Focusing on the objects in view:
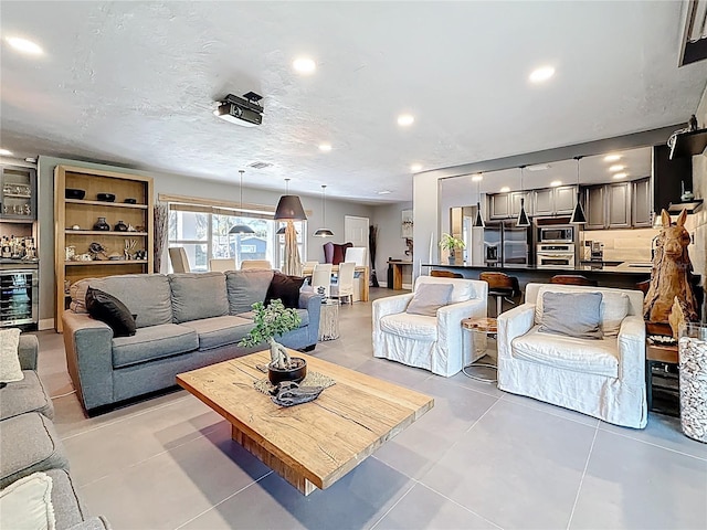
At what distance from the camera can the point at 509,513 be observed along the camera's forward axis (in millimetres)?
1536

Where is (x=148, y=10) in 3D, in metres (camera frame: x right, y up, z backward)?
(-1.11, 1.37, -1.86)

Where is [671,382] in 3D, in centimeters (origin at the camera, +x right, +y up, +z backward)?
(265, -98, -287)

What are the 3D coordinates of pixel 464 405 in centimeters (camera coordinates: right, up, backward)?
(84, -106, -260)

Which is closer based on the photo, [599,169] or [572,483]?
[572,483]

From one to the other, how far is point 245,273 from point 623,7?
3.78 m

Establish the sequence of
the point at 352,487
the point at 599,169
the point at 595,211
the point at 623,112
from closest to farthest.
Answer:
the point at 352,487 → the point at 623,112 → the point at 599,169 → the point at 595,211

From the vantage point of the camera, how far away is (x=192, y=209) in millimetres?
6551

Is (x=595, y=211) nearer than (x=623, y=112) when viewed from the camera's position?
No

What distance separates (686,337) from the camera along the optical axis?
214cm

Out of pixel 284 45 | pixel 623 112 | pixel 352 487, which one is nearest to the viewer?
pixel 352 487

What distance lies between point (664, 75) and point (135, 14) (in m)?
3.57

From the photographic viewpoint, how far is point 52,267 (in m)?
5.03

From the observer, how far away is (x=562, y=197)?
22.1 feet

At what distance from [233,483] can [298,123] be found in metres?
3.14

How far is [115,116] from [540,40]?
372 centimetres

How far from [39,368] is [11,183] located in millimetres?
3256

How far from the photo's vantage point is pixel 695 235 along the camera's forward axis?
10.5ft

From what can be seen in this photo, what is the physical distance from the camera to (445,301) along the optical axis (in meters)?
3.62

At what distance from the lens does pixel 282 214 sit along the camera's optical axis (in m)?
4.71

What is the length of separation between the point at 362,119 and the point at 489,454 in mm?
3020

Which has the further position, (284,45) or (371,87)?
(371,87)

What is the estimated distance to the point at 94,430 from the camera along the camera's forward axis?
2250mm
